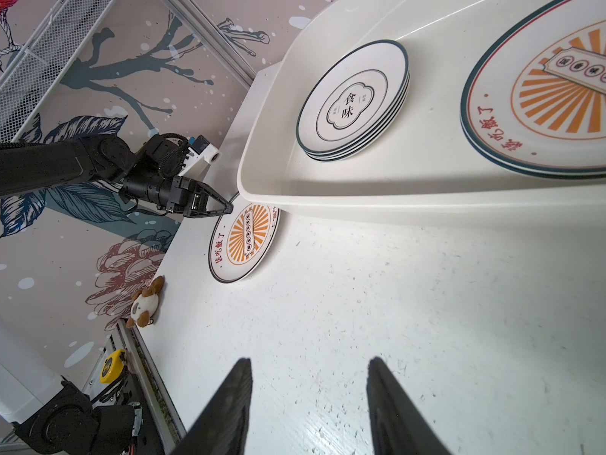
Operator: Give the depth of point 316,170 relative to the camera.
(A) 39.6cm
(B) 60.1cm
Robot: (A)
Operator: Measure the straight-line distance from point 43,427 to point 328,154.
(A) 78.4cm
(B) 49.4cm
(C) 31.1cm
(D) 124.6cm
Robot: (B)
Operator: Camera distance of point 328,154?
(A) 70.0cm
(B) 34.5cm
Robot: (B)
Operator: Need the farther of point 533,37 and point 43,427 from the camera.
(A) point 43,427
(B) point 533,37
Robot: (A)
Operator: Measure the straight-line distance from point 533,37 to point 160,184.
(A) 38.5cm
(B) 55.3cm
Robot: (B)
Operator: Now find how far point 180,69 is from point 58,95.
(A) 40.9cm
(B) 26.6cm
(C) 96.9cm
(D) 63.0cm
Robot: (B)
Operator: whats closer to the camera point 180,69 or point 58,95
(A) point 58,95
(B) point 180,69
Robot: (A)
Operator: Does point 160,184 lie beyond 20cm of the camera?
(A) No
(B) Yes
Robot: (B)
